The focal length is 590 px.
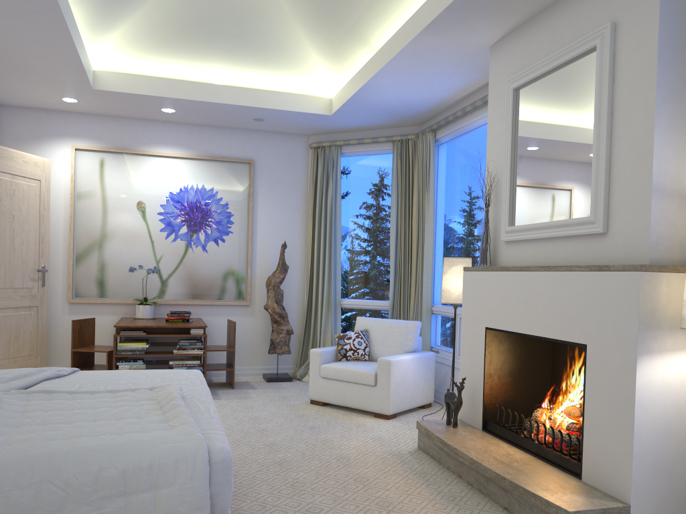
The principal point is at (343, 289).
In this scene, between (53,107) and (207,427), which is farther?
(53,107)

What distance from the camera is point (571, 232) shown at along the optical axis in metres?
2.86

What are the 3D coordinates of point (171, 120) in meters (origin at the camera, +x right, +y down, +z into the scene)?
(-1.64, -1.62, 5.68)

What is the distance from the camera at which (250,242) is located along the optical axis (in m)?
5.97

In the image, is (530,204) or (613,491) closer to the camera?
(613,491)

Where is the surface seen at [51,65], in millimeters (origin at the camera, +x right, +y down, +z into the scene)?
(-2085, -1599, 4240)

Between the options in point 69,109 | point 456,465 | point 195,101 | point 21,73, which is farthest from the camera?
point 69,109

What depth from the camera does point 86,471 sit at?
66.9 inches

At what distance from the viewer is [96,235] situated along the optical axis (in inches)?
219

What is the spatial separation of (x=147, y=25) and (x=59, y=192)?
1.81m

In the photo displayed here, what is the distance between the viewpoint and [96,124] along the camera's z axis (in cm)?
555

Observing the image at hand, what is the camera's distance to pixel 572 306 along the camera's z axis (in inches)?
107

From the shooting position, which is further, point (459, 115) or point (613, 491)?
point (459, 115)

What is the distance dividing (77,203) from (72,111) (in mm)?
841

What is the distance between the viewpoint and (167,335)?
4.92 metres

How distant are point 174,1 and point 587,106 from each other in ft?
10.6

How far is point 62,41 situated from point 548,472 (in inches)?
150

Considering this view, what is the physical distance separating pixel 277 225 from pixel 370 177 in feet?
3.50

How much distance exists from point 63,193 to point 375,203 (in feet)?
9.63

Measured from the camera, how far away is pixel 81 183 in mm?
5521

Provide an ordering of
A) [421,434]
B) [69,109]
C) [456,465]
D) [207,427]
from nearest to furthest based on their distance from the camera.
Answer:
[207,427] → [456,465] → [421,434] → [69,109]

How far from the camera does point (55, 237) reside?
216 inches

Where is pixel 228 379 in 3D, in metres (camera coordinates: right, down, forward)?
(-1.08, 0.86, 5.59)
